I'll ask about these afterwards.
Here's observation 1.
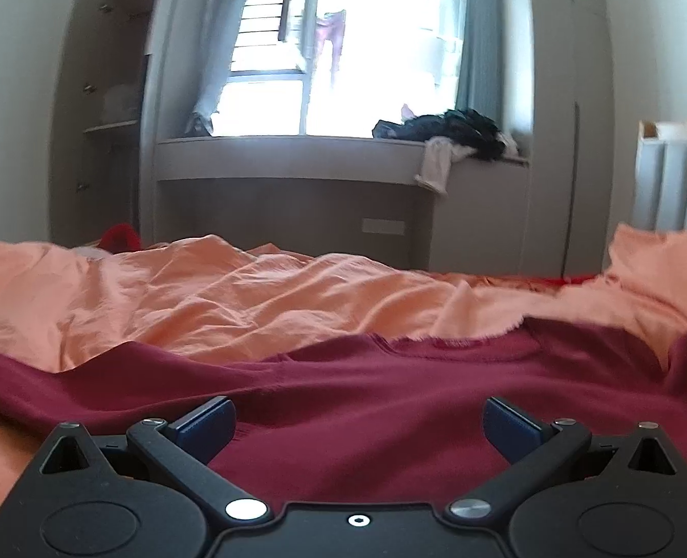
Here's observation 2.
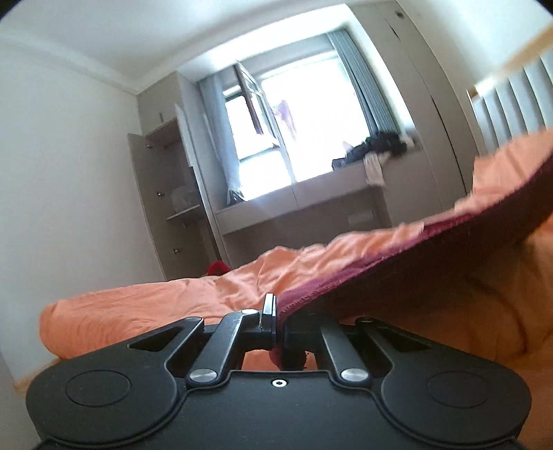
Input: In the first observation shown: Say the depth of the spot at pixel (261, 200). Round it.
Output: About 2.3 m
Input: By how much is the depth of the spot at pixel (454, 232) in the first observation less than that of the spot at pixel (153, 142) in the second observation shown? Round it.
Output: 0.6 m
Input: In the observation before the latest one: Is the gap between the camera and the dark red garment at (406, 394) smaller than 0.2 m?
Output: Nope
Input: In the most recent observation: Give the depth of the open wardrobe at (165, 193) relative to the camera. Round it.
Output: About 2.4 m
